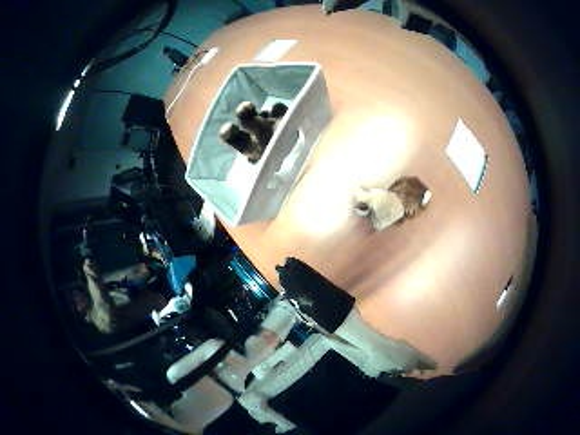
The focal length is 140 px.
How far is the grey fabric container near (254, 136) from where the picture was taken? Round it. 0.30 meters
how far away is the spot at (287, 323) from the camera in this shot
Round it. 0.38 meters
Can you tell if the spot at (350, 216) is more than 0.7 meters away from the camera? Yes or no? No
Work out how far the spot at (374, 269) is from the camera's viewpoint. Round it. 0.29 meters
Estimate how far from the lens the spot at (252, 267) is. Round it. 0.52 meters
